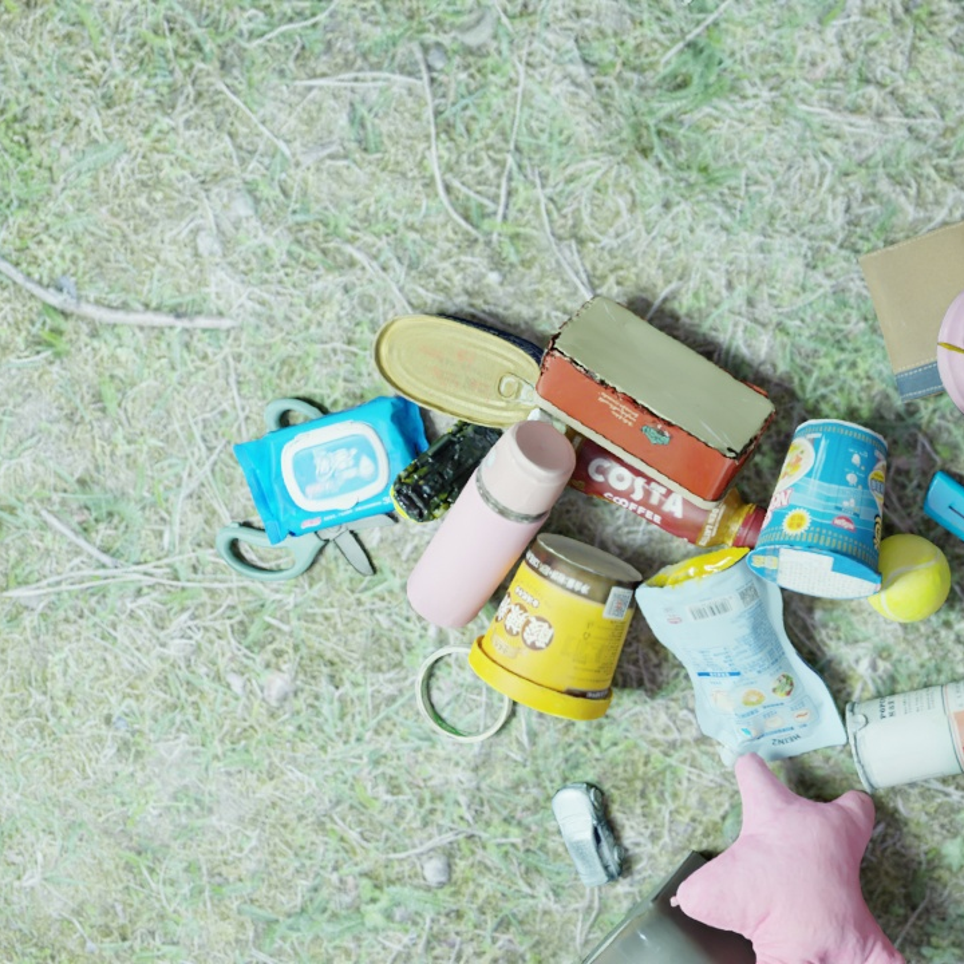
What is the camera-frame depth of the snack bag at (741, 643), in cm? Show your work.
Edges: (688, 558), (791, 757)
Actual size across the view ≈ 17.5 cm
Size in pixels = √((791 - 688)² + (757 - 558)²) = 224 px
Focal length ≈ 1230 px
Distance from the camera = focal length × actual size / size in pixels = 1230 × 17.5 / 224 = 96.1 cm
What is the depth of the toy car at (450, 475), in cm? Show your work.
Edges: (473, 423), (406, 518)
Actual size across the view ≈ 9.3 cm
Size in pixels = √((473 - 406)² + (518 - 423)²) = 116 px
Distance from the camera = focal length × actual size / size in pixels = 1230 × 9.3 / 116 = 98.6 cm
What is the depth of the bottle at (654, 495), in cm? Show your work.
Edges: (576, 465), (760, 531)
Actual size across the view ≈ 15.2 cm
Size in pixels = √((760 - 576)² + (531 - 465)²) = 195 px
Distance from the camera = focal length × actual size / size in pixels = 1230 × 15.2 / 195 = 95.9 cm
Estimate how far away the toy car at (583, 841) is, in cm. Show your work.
Edges: (571, 783), (608, 882)
Actual size across the view ≈ 9.0 cm
Size in pixels = √((608 - 571)² + (882 - 783)²) = 106 px
Distance from the camera = focal length × actual size / size in pixels = 1230 × 9.0 / 106 = 104.4 cm
